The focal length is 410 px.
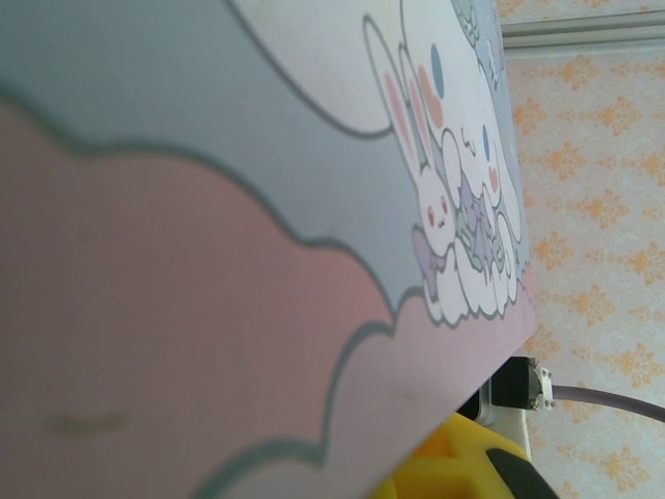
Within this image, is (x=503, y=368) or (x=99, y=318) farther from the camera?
(x=503, y=368)

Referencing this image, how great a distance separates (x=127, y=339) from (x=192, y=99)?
2.8 cm

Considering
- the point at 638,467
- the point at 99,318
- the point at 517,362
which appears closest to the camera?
the point at 99,318

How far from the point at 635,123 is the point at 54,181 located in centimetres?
75.7

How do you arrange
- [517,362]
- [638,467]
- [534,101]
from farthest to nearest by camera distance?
1. [534,101]
2. [638,467]
3. [517,362]

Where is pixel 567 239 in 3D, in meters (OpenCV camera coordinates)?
(0.363, -0.016, 0.613)

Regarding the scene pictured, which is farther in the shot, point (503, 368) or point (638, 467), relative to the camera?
point (638, 467)

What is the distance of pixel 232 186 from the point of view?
0.161 feet

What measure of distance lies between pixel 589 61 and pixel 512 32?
0.126 metres

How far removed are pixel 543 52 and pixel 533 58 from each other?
0.017m

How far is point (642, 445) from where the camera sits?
1.799ft

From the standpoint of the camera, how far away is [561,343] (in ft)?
1.963

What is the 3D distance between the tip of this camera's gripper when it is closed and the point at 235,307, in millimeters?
56

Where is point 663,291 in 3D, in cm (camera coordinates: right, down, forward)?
(46.4, 5.7, 55.9)

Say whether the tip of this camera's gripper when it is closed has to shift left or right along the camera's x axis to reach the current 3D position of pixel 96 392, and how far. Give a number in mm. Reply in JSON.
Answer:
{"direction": "left", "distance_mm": 22}

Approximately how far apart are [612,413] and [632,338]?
0.108m

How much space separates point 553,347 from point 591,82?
0.410 metres

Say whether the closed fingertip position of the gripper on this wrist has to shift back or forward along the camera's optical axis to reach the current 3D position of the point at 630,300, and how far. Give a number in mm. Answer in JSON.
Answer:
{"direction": "forward", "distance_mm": 479}

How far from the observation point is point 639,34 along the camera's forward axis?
59.0cm

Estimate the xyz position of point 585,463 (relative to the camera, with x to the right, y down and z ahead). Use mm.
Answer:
(363, 299, 569)

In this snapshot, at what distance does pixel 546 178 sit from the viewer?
636 millimetres

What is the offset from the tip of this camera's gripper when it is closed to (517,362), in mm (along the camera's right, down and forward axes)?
(86, 16, 92)

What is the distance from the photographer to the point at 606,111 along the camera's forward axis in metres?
0.613

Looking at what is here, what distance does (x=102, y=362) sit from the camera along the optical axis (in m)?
0.038

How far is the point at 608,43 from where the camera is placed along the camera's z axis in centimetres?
60.9

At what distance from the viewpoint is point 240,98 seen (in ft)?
0.169

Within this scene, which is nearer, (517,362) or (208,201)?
(208,201)
